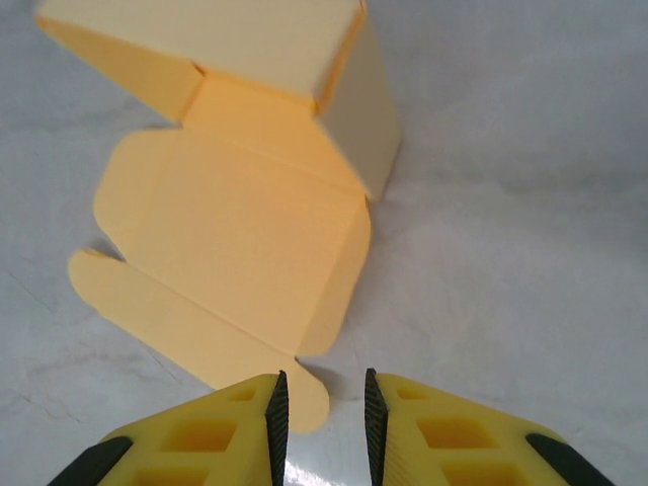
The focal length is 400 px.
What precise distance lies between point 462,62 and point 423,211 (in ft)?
0.280

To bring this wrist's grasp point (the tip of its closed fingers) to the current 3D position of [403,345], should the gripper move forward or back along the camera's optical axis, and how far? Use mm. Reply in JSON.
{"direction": "forward", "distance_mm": 119}

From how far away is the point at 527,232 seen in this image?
0.652ft

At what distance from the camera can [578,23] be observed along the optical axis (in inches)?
7.94

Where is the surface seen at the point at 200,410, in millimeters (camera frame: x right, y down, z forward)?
(-21, 30, 71)

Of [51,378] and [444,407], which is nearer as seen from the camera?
[444,407]

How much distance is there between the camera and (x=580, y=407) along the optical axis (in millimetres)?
183

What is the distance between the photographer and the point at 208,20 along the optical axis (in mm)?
143

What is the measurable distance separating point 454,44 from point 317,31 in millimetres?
127

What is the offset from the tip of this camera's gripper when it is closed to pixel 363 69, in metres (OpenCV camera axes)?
(0.015, -0.098, 0.050)

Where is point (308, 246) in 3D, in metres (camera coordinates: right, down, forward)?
(-0.006, 0.001, 0.234)

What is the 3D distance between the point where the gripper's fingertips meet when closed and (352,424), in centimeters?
13.9

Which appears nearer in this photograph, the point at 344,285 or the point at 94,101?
the point at 344,285

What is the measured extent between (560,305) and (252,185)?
0.597 ft

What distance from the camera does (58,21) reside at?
168mm

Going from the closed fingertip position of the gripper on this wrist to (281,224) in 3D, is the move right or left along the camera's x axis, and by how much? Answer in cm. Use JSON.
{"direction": "left", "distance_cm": 2.4}

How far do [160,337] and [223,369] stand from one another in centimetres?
5.1

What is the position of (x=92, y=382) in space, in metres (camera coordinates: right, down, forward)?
(-0.157, 0.096, 0.273)

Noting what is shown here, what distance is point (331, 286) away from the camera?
0.227 meters

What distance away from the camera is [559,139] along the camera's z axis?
19.9cm

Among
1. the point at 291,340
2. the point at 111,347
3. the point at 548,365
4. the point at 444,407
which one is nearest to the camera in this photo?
the point at 444,407

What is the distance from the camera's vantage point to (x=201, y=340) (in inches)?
9.84

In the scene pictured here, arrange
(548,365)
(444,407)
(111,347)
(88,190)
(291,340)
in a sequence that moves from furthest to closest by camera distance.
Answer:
(88,190)
(111,347)
(291,340)
(548,365)
(444,407)

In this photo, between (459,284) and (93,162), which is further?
(93,162)

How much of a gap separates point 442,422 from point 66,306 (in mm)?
302

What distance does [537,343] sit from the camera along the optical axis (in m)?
0.192

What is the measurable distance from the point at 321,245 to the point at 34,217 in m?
0.238
